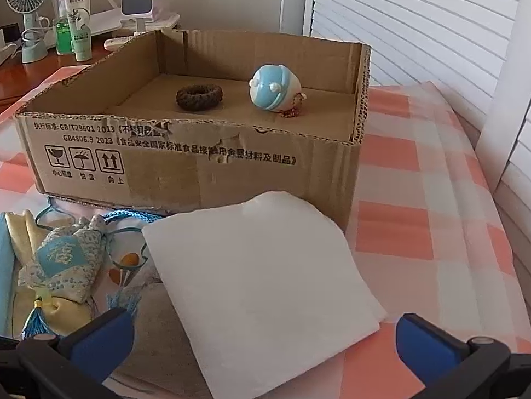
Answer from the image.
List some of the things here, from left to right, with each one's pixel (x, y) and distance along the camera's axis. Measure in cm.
- cardboard box: [113, 132]; 25.1 cm
- brown ring: [196, 97]; 38.6 cm
- blue and white ball: [273, 88]; 36.4 cm

